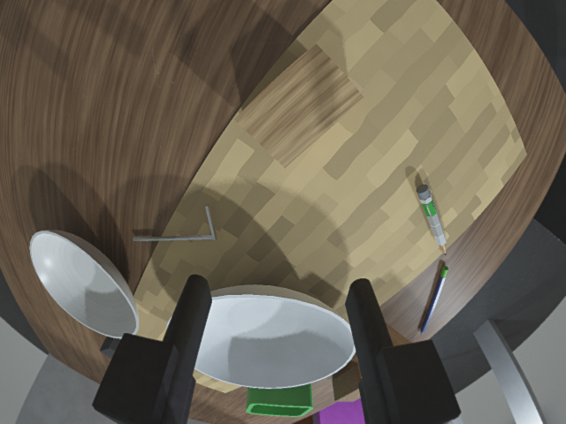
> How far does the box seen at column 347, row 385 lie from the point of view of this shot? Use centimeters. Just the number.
29.5
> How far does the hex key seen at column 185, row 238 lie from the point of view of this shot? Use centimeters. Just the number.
18.8
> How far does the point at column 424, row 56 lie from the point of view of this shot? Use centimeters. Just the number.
12.4
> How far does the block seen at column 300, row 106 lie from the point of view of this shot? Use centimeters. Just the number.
11.7
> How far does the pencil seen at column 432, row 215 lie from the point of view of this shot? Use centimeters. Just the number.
17.2
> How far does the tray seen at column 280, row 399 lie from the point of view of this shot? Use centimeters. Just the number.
28.3
